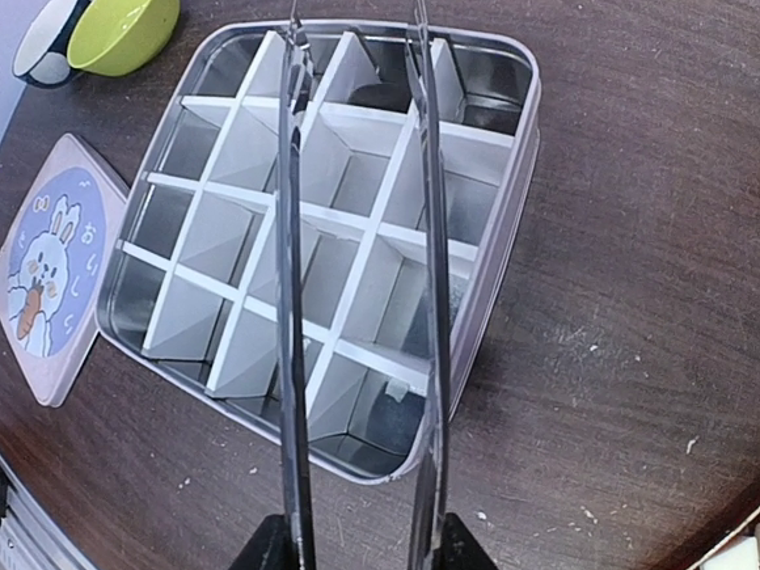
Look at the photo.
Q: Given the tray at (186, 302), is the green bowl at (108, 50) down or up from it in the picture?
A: Up.
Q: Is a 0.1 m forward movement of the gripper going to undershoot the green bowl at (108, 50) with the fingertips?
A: Yes.
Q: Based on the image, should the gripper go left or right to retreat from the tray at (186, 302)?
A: Right.
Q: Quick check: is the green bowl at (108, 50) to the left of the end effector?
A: Yes.
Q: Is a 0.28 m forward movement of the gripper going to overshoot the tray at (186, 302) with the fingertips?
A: Yes.
